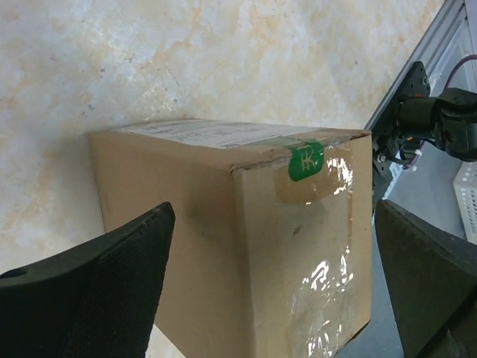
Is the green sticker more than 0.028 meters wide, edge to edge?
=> No
